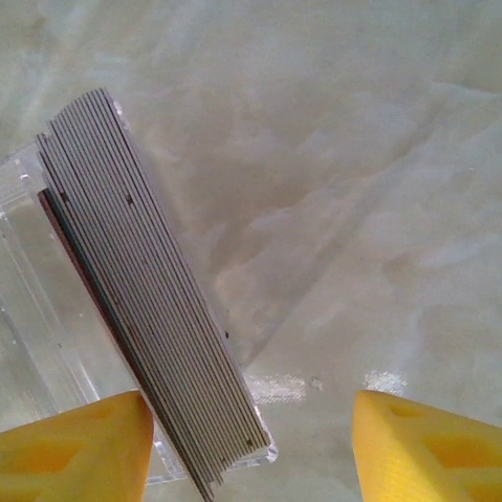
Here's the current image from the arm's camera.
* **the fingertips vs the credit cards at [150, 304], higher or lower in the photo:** lower
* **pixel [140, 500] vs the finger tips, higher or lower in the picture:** lower
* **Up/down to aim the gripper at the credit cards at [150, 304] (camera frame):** up
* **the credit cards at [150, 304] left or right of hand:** left
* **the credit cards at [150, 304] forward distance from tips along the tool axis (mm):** 5
